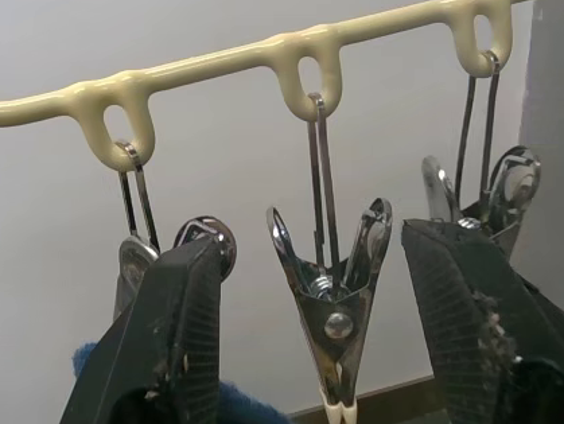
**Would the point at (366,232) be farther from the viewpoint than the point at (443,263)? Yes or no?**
yes

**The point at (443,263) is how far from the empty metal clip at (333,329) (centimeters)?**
6.8

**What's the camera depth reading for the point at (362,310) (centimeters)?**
14.7

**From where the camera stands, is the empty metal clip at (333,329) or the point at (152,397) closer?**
point at (152,397)

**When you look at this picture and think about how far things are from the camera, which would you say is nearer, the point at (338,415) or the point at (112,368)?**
point at (112,368)

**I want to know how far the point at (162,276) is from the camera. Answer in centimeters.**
8.1

